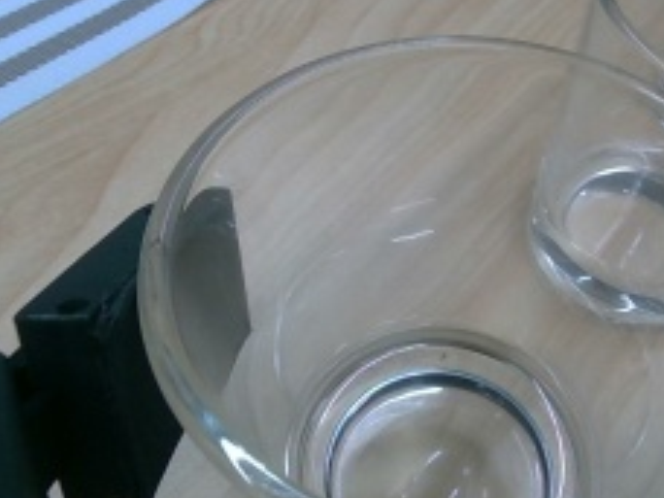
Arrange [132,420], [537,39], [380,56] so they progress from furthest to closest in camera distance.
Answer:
1. [537,39]
2. [380,56]
3. [132,420]

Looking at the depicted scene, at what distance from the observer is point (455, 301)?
14.9cm

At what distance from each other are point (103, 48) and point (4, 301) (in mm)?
108

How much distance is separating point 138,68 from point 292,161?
15.6cm

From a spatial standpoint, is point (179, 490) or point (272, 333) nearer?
point (272, 333)

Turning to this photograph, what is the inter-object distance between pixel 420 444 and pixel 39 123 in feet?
0.54

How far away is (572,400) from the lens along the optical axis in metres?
0.13

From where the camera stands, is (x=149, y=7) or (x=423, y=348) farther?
(x=149, y=7)

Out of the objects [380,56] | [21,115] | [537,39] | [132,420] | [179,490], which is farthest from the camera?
[537,39]

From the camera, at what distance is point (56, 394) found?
7.8cm

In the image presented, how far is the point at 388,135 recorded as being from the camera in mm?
116

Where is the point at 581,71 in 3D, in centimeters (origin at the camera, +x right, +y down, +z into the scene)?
(4.1, -3.0, 10.0)

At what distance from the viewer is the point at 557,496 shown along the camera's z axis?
130 mm

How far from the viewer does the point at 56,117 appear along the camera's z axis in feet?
0.74

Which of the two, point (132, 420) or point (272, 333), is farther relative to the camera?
point (272, 333)

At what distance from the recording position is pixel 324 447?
0.466ft

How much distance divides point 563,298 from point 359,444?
0.06m

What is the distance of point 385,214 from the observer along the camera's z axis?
13.2 cm

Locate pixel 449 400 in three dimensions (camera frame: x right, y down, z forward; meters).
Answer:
(0.029, 0.037, 0.150)

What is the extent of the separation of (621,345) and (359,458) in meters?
0.06

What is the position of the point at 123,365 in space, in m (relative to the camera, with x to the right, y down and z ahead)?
(-0.024, 0.014, 0.079)

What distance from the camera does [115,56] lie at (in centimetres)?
24.3

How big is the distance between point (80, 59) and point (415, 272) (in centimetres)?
16.3
